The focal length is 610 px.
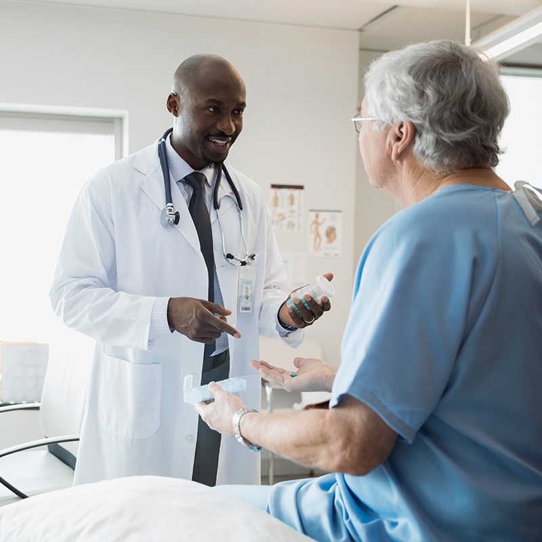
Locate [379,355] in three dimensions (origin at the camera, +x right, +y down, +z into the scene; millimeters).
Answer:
(159, 123, 886)

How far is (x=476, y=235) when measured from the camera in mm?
928

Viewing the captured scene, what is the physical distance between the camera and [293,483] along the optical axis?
3.95 feet

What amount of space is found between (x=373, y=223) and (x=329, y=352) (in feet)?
3.68

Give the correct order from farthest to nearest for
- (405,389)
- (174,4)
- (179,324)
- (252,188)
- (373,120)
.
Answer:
(174,4)
(252,188)
(179,324)
(373,120)
(405,389)

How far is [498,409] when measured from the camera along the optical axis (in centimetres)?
93

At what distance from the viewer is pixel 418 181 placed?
112 cm

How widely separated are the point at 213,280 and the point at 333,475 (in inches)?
38.3

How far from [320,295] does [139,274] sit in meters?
0.59

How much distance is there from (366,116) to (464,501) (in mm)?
718

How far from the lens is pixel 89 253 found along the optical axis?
189 centimetres

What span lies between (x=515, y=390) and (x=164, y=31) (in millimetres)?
3537

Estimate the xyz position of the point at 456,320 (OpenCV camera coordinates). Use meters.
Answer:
(0.27, 0.07, 0.89)

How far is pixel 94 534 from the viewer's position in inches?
33.7

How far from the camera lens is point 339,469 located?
3.03ft

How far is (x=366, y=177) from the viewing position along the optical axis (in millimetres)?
4660

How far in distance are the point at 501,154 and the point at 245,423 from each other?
2.27 ft

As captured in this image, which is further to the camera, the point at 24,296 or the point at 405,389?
the point at 24,296

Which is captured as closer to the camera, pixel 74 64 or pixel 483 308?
pixel 483 308

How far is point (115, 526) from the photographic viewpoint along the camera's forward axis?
2.84ft

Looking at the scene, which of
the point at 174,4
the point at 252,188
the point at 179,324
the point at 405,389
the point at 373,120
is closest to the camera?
the point at 405,389

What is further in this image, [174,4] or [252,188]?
[174,4]

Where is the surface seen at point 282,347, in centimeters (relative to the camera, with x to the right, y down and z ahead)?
(8, 52, 413)
